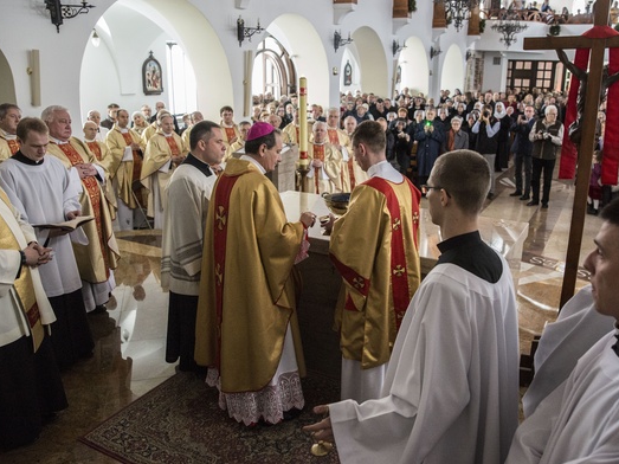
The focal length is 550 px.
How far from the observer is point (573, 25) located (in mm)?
25552

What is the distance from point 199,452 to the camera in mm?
3180

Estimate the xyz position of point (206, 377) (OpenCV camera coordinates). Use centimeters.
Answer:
(-71, 101, 387)

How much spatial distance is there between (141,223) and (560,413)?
798 centimetres

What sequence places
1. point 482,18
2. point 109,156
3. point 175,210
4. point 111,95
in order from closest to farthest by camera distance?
point 175,210
point 109,156
point 111,95
point 482,18

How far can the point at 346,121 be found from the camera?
8.58 m

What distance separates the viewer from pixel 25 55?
644 centimetres

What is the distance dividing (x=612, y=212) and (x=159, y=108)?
12.0 meters

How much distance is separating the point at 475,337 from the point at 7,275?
2.45 metres

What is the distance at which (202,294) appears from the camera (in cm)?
345

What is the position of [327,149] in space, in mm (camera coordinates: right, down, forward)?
(265, -1207, 8039)

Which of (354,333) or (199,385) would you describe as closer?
(354,333)

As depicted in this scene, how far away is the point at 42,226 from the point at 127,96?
1370 centimetres

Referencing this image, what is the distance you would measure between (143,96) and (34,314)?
587 inches

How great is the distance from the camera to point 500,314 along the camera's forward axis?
1.73 meters

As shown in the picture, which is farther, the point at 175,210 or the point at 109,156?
the point at 109,156

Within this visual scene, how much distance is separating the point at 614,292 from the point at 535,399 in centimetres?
81

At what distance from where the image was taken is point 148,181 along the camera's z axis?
7964mm

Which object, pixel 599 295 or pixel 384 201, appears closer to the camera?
pixel 599 295

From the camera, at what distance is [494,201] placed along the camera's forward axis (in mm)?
9995

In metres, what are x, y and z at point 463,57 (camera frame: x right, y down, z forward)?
(7.10, -8.05, 24.86)

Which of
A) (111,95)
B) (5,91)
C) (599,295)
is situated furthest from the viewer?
(111,95)

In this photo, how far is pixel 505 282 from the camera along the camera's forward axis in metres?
1.81
